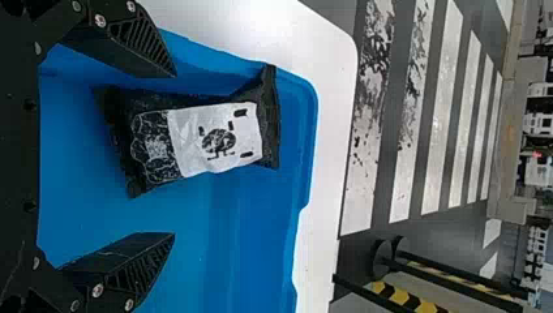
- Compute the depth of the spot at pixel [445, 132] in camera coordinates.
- 3154 millimeters
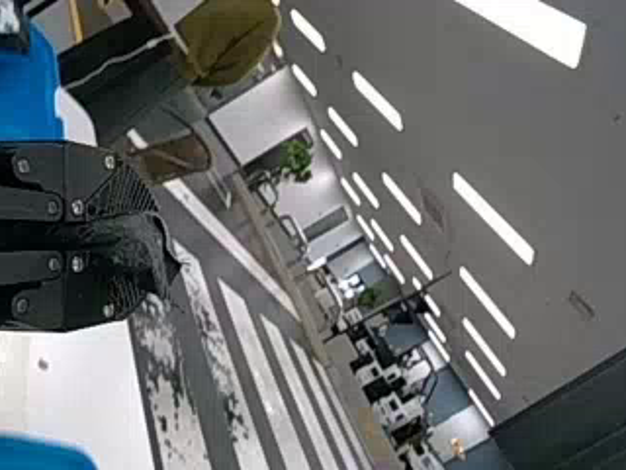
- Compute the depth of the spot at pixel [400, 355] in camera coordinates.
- 9510 millimeters
